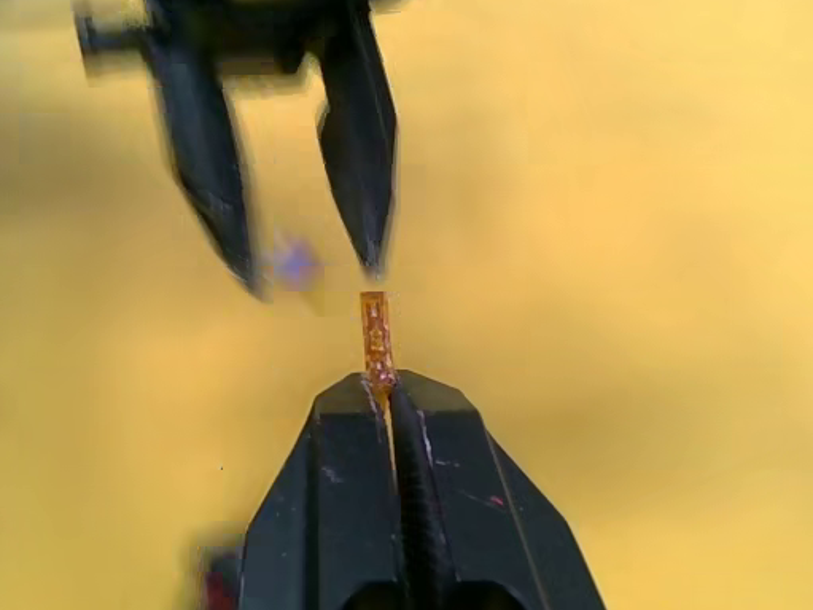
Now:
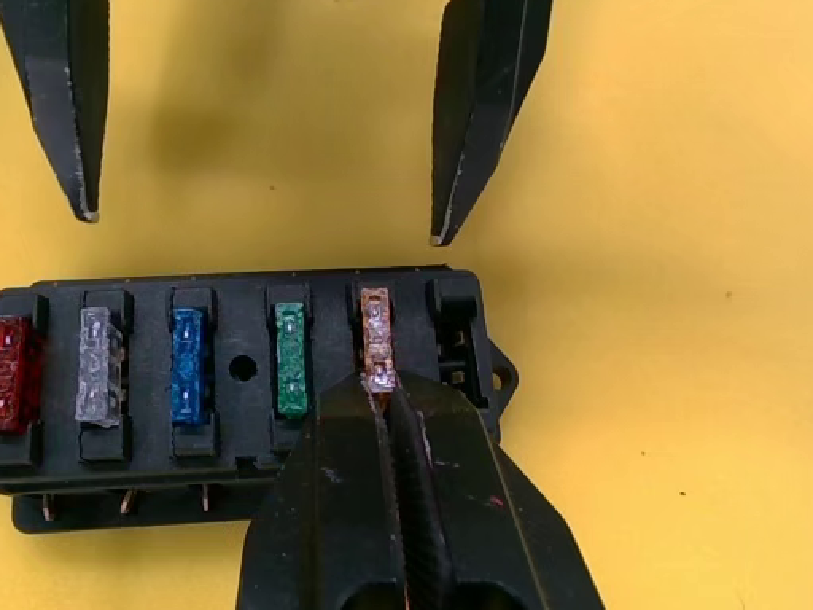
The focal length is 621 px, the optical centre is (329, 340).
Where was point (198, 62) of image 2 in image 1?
[255, 387]
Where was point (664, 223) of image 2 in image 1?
[561, 406]
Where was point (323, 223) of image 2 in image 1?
hidden
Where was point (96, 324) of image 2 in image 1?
hidden
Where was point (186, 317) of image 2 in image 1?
hidden
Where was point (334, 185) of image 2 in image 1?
hidden
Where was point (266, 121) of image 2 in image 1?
[306, 413]
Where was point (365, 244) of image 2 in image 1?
hidden
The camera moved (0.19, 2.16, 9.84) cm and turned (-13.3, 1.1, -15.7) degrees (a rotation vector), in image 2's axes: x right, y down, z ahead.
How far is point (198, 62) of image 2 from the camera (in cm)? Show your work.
Same point in image 1: (255, 387)
Lens distortion: small
Corrected for the turn = (255, 387) rotated by (13.3, -1.1, 15.7) degrees = (252, 220)
Shift in y = 220 - 62 = 158 px
Pixels from centre = 220 - 340 = -120 px
Depth = (focal length × move down - pixels from centre × move ahead) / shift = (621 × 2.16 - (-120) × 9.84) / 158 = (1341.36 - (-1180.8)) / 158 = 2522.16 / 158 = 16.0 cm
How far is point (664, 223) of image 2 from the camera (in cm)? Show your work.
Same point in image 1: (561, 406)
Lens distortion: small
Corrected for the turn = (561, 406) rotated by (13.3, -1.1, 15.7) degrees = (539, 321)
Shift in x = 539 - 664 = -125 px
Pixels from centre = 539 - 329 = 210 px
Depth = (focal length × move right - pixels from centre × move ahead) / shift = (621 × 0.19 - 210 × 9.84) / (-125) = (117.99 - 2066.4) / (-125) = -1948.41 / (-125) = 15.6 cm
